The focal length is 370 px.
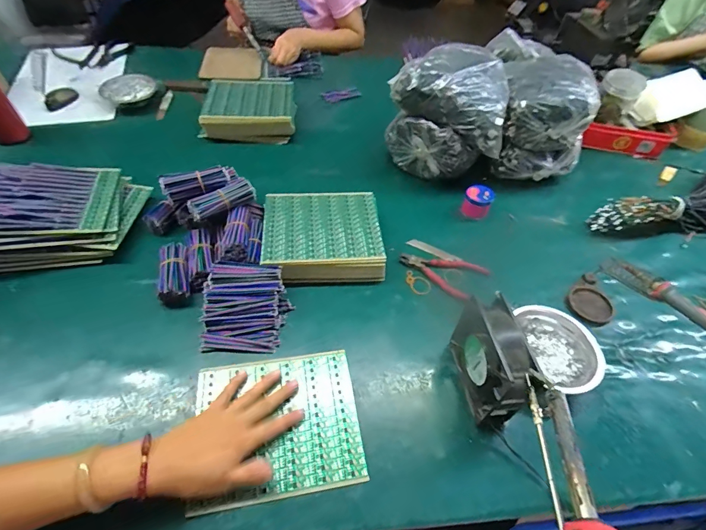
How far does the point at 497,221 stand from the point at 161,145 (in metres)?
0.824

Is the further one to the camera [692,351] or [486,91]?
[486,91]

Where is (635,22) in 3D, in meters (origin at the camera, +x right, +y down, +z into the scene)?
(0.689, -0.592, 0.894)

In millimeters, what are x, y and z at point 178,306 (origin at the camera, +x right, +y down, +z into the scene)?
(-264, 63, 554)

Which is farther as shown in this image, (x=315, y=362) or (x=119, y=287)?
(x=119, y=287)

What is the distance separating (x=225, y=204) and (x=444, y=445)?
0.471m

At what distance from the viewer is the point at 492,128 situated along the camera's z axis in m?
0.653

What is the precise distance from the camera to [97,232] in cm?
57.4

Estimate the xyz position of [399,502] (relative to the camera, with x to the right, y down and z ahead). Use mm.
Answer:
(50, 256, 395)

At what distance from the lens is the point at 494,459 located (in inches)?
16.92

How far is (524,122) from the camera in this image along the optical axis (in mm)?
686

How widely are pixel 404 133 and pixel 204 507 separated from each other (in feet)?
2.138

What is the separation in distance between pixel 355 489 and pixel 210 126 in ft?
2.480

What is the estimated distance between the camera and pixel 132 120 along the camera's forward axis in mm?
844

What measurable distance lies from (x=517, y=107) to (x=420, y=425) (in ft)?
1.889

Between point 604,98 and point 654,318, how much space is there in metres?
0.541

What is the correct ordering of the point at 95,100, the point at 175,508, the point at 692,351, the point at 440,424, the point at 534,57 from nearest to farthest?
the point at 175,508 → the point at 440,424 → the point at 692,351 → the point at 534,57 → the point at 95,100

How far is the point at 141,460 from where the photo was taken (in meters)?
0.352

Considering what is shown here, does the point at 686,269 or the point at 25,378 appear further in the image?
the point at 686,269

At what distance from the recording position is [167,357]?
0.501 m

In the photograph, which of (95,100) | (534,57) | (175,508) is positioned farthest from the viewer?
(95,100)

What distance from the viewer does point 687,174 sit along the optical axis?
31.47 inches

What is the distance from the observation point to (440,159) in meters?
0.711
